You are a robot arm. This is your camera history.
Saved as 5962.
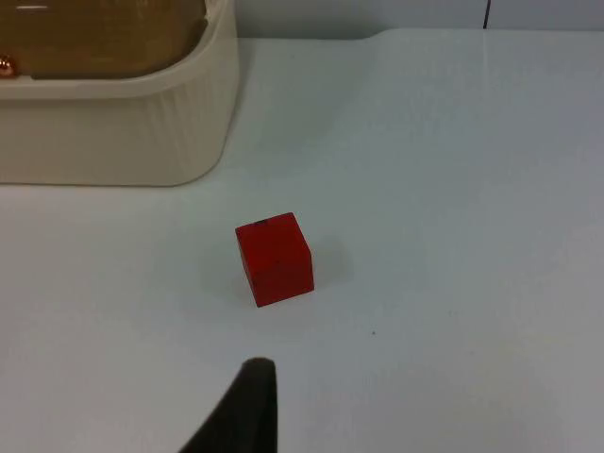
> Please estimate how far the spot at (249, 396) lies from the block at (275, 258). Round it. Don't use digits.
thirty-two centimetres
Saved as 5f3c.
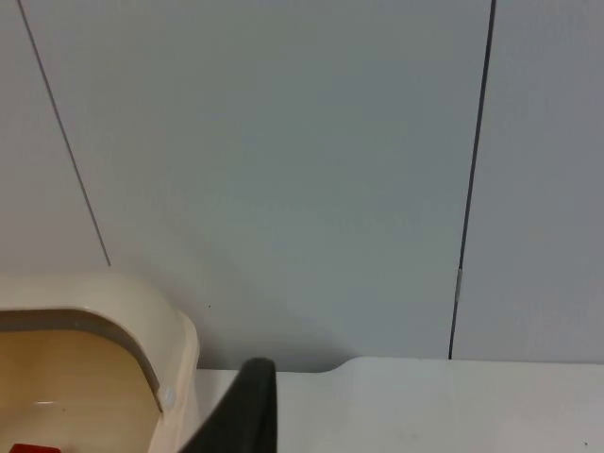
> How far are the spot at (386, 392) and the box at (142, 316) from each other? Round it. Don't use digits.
thirty-two centimetres
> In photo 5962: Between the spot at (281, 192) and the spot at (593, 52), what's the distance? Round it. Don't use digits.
forty-two centimetres
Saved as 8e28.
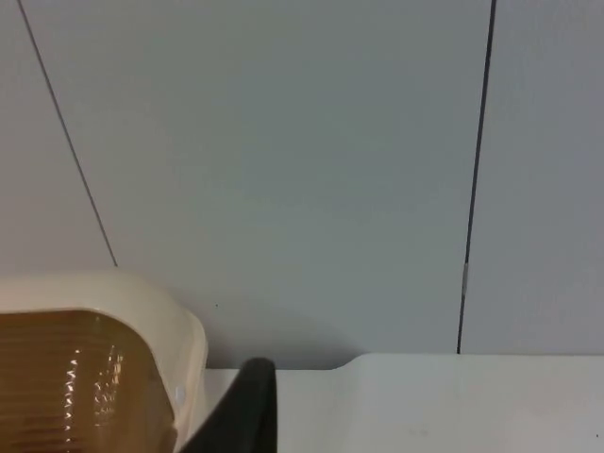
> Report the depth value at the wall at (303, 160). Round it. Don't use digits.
fifty-six centimetres
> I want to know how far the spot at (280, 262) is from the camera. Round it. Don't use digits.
sixty-five centimetres
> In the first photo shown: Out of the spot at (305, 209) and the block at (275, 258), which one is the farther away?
the spot at (305, 209)
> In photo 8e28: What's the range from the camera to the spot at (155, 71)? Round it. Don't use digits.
fifty-one centimetres
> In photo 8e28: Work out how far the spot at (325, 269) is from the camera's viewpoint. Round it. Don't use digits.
sixty-four centimetres
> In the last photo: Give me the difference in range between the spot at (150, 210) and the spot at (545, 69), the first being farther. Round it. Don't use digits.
fourteen centimetres
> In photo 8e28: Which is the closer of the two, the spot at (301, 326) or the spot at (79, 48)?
the spot at (79, 48)
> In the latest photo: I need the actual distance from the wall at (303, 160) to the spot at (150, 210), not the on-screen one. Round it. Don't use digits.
eighteen centimetres
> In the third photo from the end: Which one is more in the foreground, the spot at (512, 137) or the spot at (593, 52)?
the spot at (512, 137)
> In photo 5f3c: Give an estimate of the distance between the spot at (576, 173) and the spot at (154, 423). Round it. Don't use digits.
forty-four centimetres
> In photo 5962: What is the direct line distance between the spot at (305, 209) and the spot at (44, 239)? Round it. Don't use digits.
twenty-four centimetres
